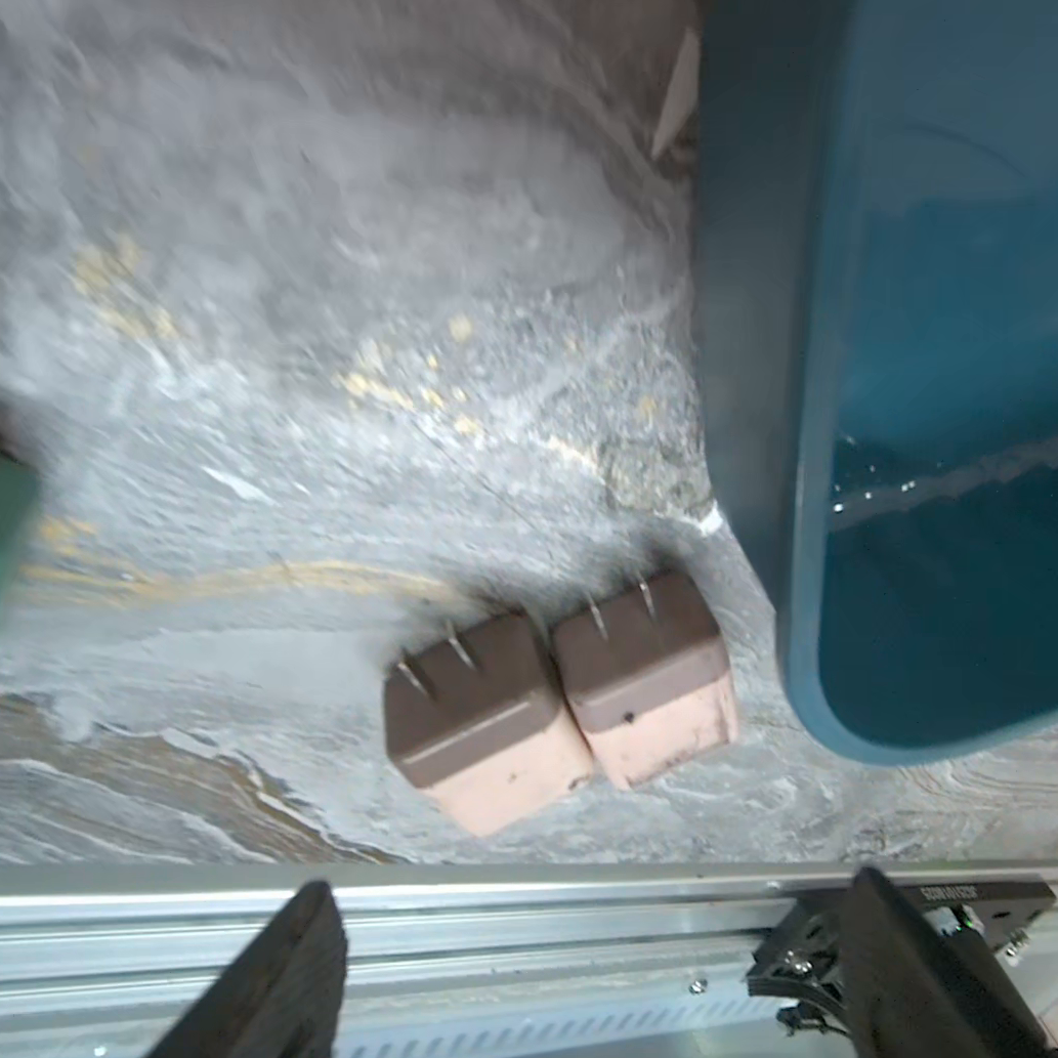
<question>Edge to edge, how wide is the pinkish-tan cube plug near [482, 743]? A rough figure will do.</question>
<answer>About 4 centimetres</answer>
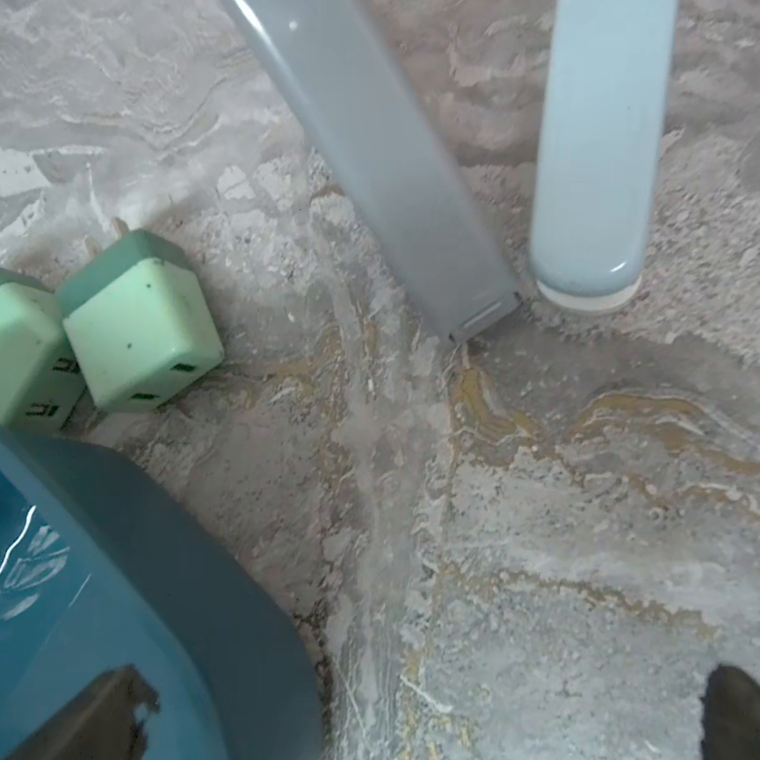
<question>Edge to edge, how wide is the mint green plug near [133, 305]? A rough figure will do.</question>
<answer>About 4 centimetres</answer>
